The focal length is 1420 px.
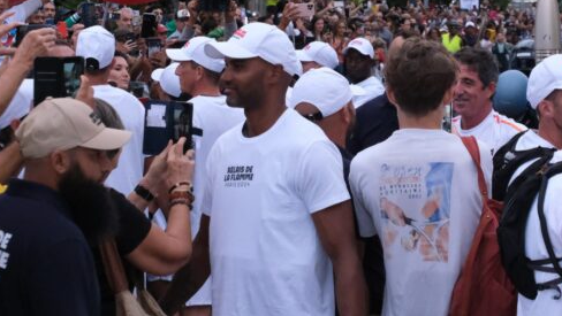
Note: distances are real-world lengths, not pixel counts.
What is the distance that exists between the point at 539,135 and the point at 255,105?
120cm

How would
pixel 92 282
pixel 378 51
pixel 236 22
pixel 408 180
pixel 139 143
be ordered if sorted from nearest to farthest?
1. pixel 92 282
2. pixel 408 180
3. pixel 139 143
4. pixel 236 22
5. pixel 378 51

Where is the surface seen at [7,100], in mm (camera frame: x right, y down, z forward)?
(-878, -187, 4654)

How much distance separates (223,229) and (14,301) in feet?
4.30

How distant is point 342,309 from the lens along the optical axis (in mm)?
5147

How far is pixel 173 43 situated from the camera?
44.6ft

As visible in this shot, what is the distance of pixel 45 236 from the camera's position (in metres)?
4.02

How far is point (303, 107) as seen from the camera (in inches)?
269

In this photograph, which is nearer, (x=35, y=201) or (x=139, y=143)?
(x=35, y=201)

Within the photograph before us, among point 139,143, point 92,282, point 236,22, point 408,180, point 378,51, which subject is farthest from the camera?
point 378,51

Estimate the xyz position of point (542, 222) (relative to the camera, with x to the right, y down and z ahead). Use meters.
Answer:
(0.80, 0.20, 4.33)

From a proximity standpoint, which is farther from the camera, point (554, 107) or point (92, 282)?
point (554, 107)

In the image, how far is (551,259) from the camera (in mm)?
4323

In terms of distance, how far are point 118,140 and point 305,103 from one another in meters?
2.59

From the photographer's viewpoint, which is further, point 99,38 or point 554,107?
point 99,38

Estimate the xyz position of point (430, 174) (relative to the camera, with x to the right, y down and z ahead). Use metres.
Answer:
(0.53, 0.06, 5.02)

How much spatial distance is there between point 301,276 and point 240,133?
0.61 metres

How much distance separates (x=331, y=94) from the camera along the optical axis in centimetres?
685

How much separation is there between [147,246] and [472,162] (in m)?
1.20

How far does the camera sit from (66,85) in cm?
507

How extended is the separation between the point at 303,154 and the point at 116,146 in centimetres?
98

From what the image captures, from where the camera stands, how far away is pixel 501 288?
4.88m

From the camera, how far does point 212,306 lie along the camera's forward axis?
5.47 meters
